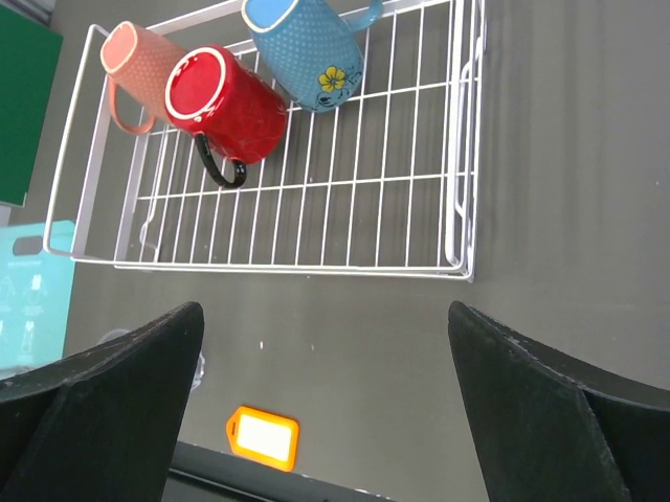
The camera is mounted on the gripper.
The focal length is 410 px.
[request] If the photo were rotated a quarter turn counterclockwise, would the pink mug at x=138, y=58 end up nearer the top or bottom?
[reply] bottom
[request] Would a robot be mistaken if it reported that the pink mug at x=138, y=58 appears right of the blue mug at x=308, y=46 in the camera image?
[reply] yes
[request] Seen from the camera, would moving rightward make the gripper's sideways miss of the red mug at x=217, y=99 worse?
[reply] yes
